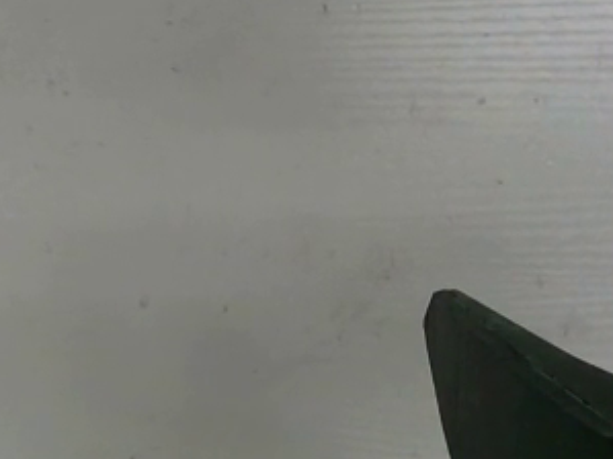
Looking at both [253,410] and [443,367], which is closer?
[443,367]

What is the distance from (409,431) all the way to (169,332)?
0.316 ft

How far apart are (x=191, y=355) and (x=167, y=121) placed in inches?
3.54

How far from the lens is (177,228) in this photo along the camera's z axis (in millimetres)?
307

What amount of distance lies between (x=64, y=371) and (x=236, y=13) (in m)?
0.156

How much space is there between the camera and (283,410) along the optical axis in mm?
308

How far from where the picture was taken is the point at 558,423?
0.313ft

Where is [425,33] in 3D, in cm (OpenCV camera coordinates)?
(4.1, -6.8, 28.6)

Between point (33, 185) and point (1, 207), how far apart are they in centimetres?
1.7

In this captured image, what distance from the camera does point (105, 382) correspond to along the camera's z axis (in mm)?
318

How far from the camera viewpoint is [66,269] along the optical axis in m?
0.315

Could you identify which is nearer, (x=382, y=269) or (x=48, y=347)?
(x=382, y=269)

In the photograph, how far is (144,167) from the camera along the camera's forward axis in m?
0.306

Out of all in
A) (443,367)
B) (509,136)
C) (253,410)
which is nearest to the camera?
(443,367)

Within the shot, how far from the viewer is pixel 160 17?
0.298 meters

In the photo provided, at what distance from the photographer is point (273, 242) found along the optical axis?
0.991 ft

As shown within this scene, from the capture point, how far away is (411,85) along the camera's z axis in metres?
0.289

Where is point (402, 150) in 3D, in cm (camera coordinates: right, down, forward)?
(3.3, -2.8, 29.1)

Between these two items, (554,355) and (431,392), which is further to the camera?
(431,392)

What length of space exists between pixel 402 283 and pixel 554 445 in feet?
0.655

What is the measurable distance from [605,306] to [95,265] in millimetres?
186

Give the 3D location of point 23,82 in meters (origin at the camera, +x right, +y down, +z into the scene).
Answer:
(-0.112, -0.058, 0.309)

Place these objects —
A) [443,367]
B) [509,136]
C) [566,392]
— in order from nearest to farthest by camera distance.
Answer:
[566,392] < [443,367] < [509,136]
